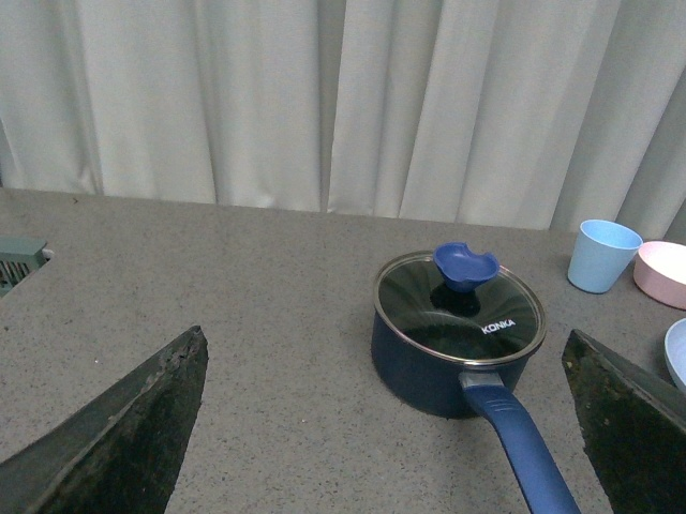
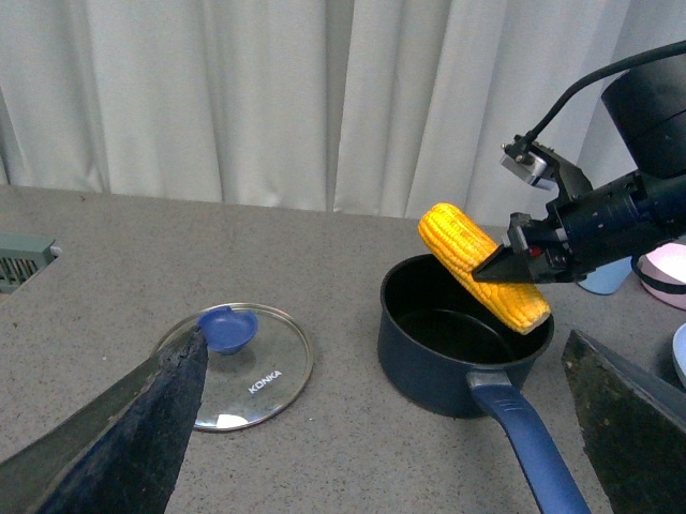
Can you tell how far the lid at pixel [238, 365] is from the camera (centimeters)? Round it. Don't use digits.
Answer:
forty-five centimetres
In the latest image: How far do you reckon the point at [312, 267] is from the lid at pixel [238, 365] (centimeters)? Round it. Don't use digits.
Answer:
twenty centimetres
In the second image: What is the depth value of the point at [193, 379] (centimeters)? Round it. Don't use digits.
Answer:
nine centimetres
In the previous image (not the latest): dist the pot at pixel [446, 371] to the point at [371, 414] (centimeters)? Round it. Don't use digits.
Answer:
nine centimetres
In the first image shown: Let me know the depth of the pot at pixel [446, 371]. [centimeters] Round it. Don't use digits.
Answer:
thirty-seven centimetres
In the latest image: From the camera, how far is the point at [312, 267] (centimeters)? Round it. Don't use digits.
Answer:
sixty-one centimetres
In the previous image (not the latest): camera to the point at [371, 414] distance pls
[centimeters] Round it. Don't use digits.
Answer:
forty-one centimetres
